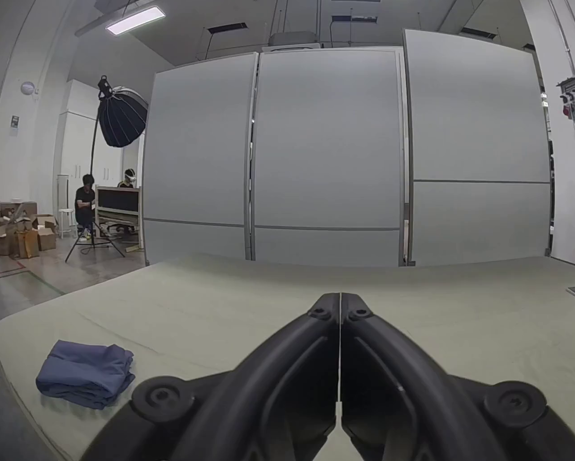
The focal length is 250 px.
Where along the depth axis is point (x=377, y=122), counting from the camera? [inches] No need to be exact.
57 in.
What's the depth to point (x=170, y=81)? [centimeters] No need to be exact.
173 cm.
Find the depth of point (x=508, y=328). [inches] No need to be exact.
18 in.
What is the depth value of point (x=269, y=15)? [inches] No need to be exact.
202 in.
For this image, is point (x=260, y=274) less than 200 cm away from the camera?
Yes.
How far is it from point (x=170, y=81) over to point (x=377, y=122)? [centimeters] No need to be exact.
167 cm.
